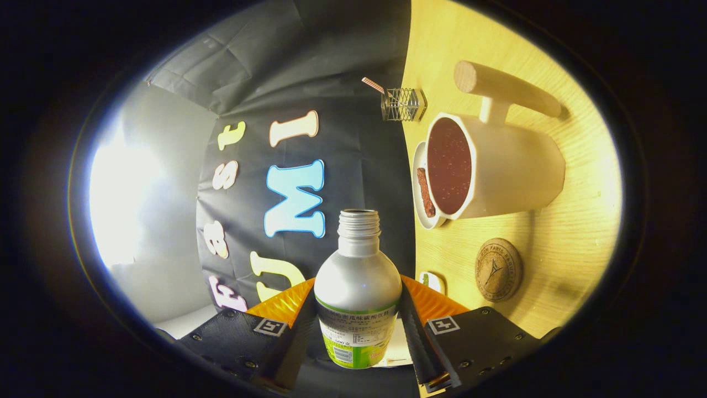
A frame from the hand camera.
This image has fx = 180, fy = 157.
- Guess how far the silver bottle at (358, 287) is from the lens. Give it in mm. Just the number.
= 96
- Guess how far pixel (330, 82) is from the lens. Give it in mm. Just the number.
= 692
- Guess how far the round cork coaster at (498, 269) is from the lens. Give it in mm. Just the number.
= 167
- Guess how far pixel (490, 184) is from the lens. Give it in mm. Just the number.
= 81
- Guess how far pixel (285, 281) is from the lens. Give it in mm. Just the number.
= 655
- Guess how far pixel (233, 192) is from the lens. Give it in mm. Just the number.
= 775
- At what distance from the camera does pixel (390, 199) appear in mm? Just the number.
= 627
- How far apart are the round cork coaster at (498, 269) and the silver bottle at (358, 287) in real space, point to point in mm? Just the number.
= 197
